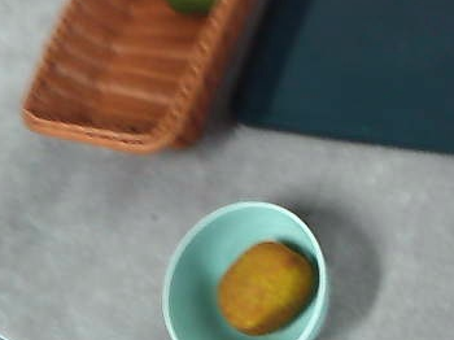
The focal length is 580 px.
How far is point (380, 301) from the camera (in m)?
0.398
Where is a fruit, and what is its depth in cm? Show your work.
Pixel: (266, 286)
Opposite edges: (230, 324), (300, 254)
Size in the image = √((300 - 230)² + (324 - 254)²) = 99 px
Real size ≈ 6.8 cm
Depth = focal length · real size / size in the image = 580 · 6.8 / 99 = 39.8 cm
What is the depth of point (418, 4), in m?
0.445
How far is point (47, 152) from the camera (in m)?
0.603
